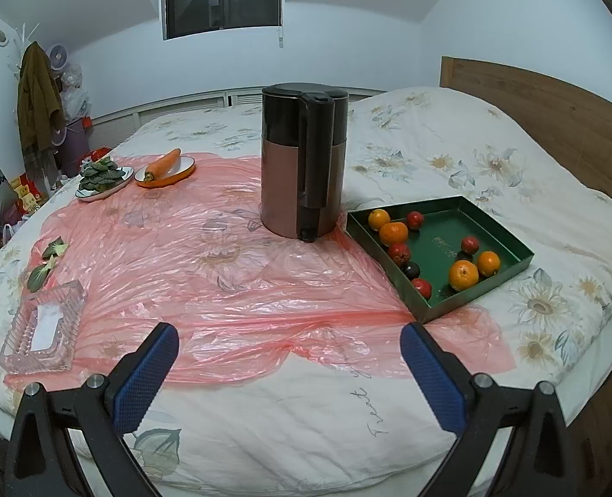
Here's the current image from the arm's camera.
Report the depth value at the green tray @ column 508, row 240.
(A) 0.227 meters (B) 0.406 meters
B
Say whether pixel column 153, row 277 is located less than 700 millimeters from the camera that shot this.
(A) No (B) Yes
B
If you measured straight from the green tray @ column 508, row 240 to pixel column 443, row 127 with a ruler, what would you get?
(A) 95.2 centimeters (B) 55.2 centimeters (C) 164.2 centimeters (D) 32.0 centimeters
B
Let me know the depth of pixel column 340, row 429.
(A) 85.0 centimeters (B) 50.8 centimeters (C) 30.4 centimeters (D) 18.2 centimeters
D
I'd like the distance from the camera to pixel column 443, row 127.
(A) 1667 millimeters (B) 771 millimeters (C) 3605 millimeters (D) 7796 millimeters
B
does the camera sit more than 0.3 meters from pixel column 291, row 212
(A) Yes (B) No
A
